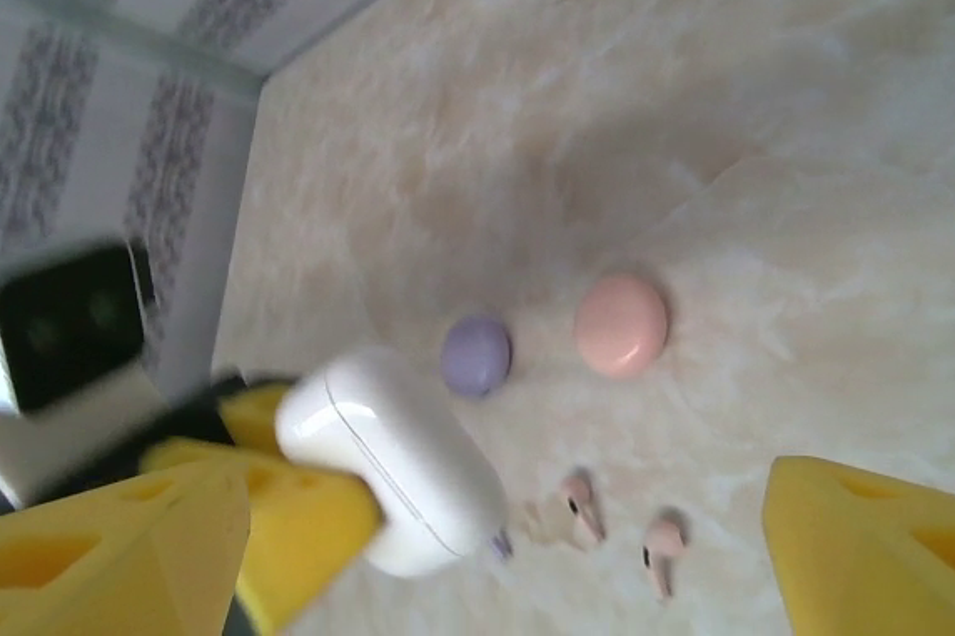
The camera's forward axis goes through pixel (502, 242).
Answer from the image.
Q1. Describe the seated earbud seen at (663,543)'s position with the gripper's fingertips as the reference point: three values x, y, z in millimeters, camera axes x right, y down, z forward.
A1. (67, 92, 183)

